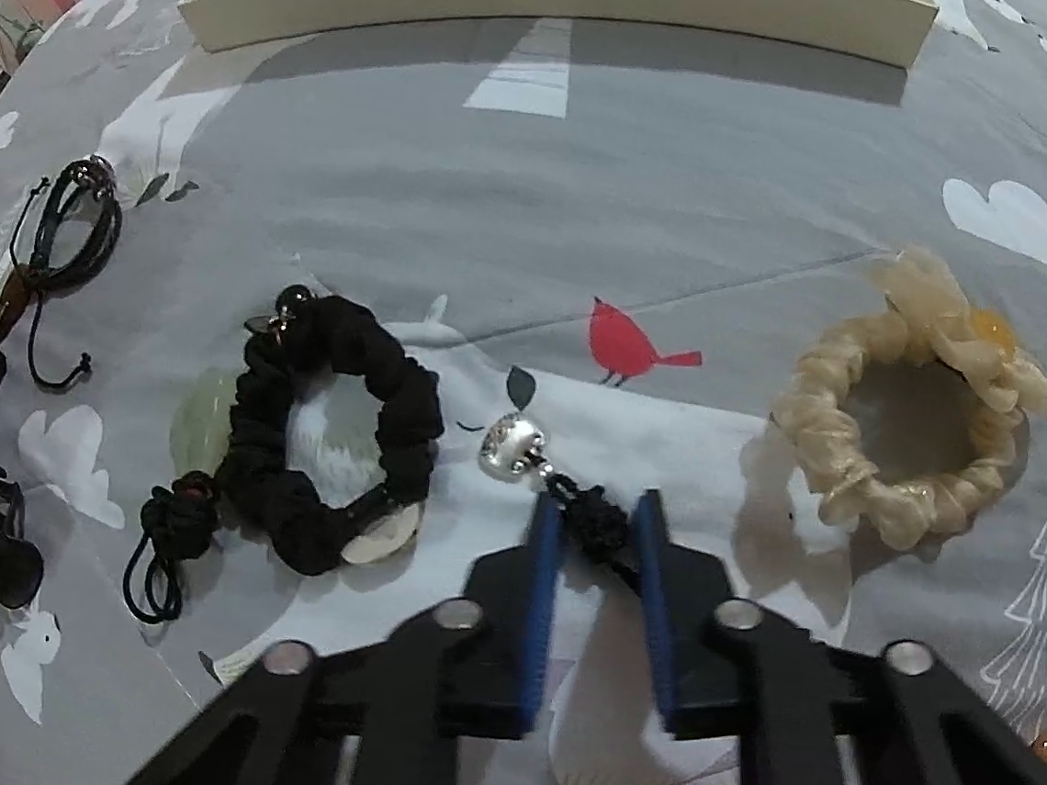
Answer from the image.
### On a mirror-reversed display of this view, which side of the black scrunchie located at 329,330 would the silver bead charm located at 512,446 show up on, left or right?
left

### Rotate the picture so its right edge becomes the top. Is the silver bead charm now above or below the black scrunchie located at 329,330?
above

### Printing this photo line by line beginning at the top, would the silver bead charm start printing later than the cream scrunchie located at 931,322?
yes

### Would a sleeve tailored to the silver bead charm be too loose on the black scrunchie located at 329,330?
no

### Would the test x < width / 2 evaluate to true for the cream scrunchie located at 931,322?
no

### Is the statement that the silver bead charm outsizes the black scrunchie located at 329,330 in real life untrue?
yes

